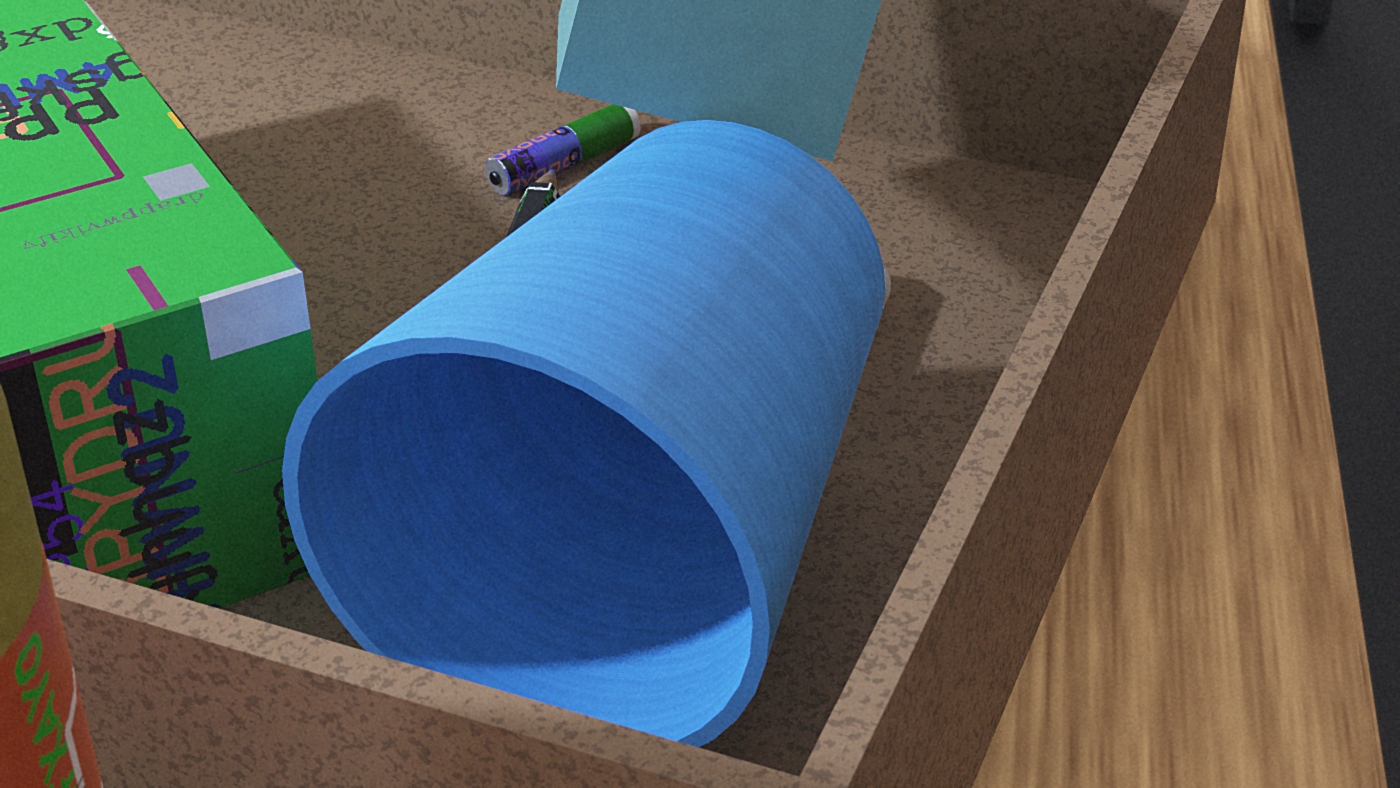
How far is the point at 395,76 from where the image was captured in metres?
0.61

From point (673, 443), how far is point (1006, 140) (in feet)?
0.81

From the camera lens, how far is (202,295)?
1.288ft

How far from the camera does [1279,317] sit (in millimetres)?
515

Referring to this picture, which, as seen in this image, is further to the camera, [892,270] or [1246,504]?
[892,270]

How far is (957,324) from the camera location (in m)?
0.51

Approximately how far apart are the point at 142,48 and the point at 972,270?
10.00 inches

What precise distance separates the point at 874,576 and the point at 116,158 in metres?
0.17

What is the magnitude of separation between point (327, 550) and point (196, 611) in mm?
70

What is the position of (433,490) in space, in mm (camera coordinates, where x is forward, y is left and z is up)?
(416, 51, -18)

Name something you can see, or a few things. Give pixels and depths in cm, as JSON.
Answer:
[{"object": "cup", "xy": [560, 490], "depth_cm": 43.6}]

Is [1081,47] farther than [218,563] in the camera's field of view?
Yes

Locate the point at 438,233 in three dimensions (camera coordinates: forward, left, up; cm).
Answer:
(54.3, 6.5, 4.0)

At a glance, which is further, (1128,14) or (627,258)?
(1128,14)

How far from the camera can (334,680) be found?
313 mm

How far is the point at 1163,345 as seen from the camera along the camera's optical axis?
1.661 feet

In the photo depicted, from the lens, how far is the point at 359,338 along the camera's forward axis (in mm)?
507

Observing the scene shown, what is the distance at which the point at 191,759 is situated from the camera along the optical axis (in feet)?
1.11
